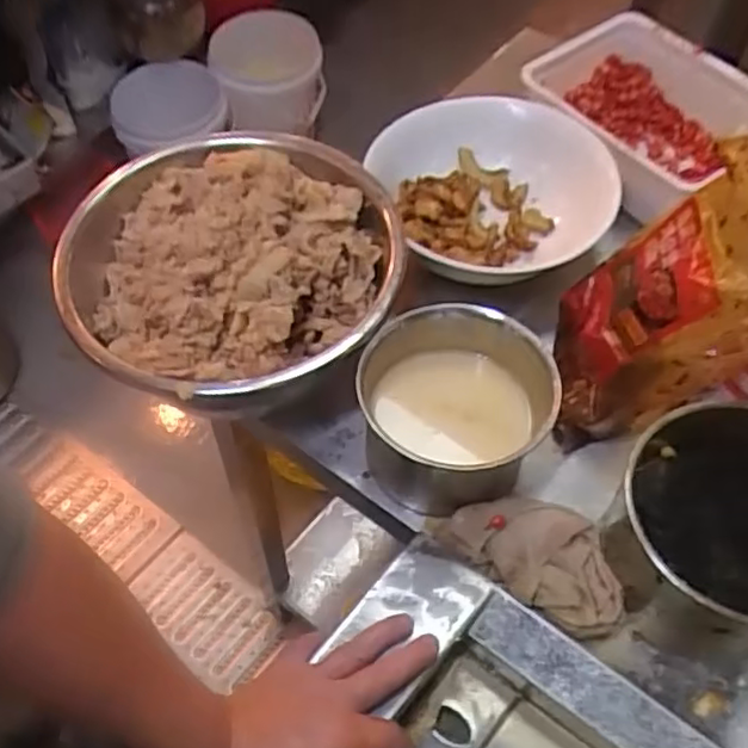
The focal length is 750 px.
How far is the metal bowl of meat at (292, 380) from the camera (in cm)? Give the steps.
Edges: (52, 270), (405, 270)
Real size ~ 27.5 cm
Size in the image = 405 - 52 = 353 px
Depth = focal length * real size / size in the image = 750 * 27.5 / 353 = 58.4 cm
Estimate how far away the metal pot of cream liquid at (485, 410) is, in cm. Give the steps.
Edges: (448, 302), (448, 515)
Real size ~ 15.7 cm
Size in the image = 515 - 302 = 213 px
Depth = focal length * real size / size in the image = 750 * 15.7 / 213 = 55.3 cm
